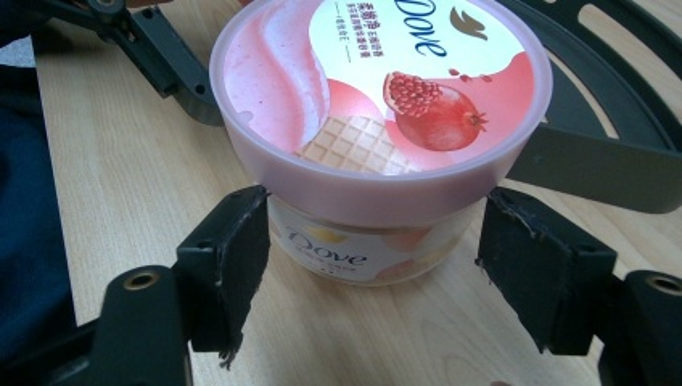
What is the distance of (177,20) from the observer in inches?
10.33

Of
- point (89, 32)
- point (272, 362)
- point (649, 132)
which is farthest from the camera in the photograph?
point (89, 32)

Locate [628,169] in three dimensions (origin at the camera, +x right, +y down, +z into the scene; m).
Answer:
(0.134, -0.011, 0.162)

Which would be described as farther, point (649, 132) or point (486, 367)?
point (649, 132)

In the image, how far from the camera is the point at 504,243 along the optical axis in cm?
8.5

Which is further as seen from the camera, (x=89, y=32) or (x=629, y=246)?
(x=89, y=32)

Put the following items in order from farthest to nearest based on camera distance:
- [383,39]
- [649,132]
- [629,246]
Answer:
[649,132], [629,246], [383,39]

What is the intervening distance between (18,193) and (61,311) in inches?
3.14

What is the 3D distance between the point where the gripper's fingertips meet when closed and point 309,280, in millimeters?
59

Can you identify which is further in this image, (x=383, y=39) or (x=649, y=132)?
(x=649, y=132)

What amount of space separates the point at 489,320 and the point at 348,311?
0.060 metres

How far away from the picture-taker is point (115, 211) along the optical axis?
17.1 centimetres

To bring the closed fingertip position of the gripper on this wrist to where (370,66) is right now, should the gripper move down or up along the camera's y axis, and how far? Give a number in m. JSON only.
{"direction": "up", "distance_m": 0.038}

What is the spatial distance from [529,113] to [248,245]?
68mm

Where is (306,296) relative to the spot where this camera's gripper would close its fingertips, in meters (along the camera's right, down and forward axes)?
(-0.024, 0.039, 0.039)

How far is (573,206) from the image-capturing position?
0.595 ft

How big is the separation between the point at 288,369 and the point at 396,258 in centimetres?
7.4

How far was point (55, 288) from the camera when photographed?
169 mm

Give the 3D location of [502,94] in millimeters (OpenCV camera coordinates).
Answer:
(37, -23, 80)

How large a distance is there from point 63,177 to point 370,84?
18.2cm

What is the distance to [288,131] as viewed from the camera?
0.076m

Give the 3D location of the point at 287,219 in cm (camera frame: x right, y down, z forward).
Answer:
(-1.4, 0.7, 9.5)

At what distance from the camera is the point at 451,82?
0.082 metres

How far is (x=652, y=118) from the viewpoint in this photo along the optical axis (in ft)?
0.701

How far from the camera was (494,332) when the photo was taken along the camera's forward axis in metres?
0.146

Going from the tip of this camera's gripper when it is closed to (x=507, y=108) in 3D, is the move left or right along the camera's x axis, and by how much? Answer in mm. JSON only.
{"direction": "right", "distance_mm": 28}

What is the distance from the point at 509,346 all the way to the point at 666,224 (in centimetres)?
11.3
